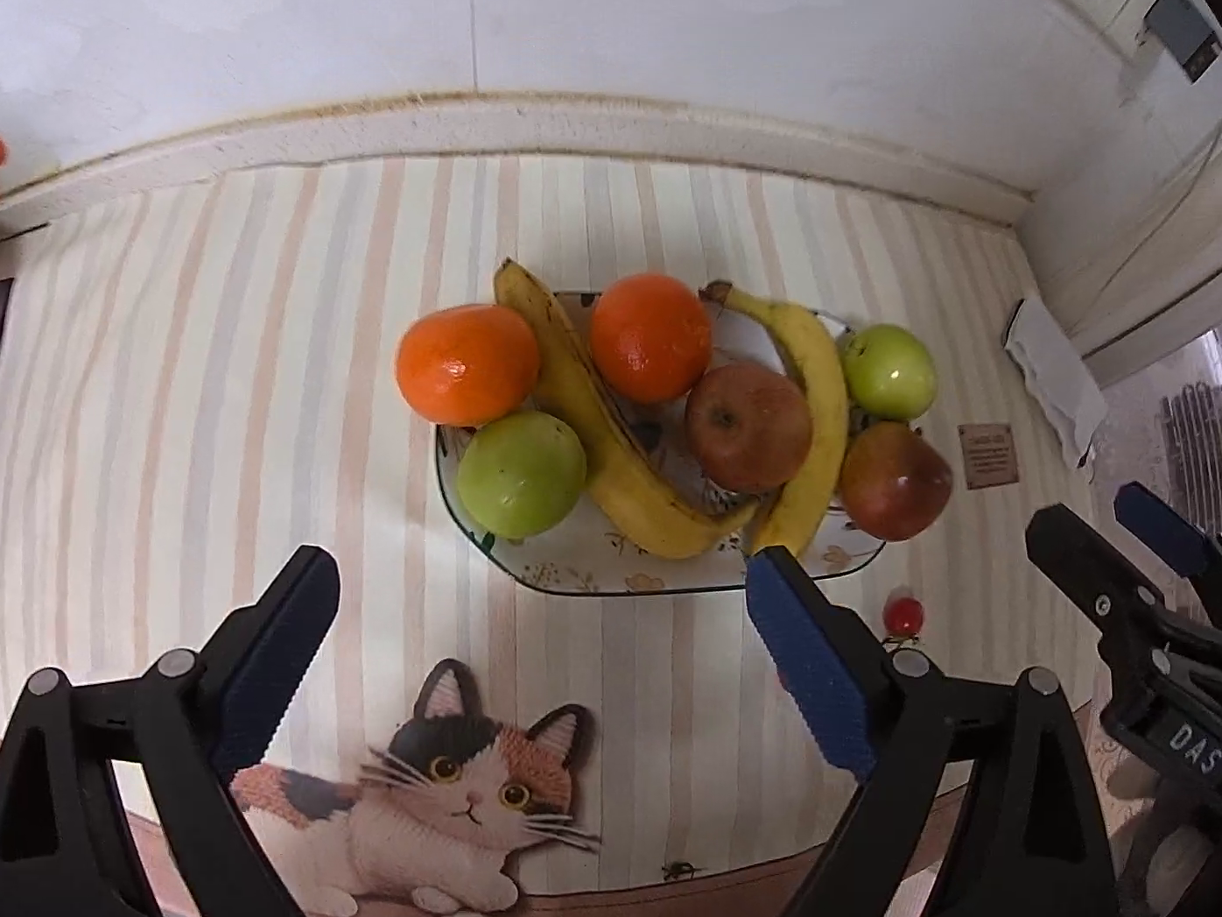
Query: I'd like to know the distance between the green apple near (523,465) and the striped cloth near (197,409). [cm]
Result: roughly 21.7 centimeters
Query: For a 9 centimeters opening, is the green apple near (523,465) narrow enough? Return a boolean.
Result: true
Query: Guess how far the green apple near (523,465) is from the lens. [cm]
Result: roughly 22.0 centimeters
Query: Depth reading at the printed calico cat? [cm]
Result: roughly 22.7 centimeters
